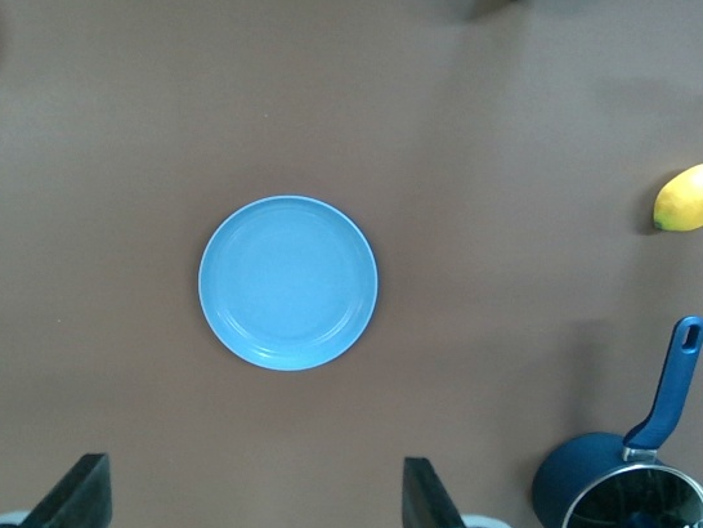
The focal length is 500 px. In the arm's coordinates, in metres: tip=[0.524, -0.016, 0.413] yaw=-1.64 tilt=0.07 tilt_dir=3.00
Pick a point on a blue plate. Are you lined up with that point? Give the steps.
Blue plate: at (289, 267)
Spot straight below the gripper: (283, 271)
Error right in the picture ≈ 0.008 m
Error up in the picture ≈ 0.005 m
Picture right, in the arm's axes = (cos(yaw), sin(yaw)) = (cos(-1.64), sin(-1.64)) = (-0.069, -0.998)
Picture up, in the arm's axes = (-sin(yaw), cos(yaw)) = (0.998, -0.069)
Move = error right × picture right + error up × picture up = 0.008 × (-0.069, -0.998) + 0.005 × (0.998, -0.069) = (0.004, -0.008) m
Goal = tip + move = (0.524, -0.016) + (0.004, -0.008) = (0.528, -0.024) m
Length of the move = √(0.004² + (-0.008)²) = 0.009 m
Lined up (within 0.02 m)? 0.009 < 0.02, so yes
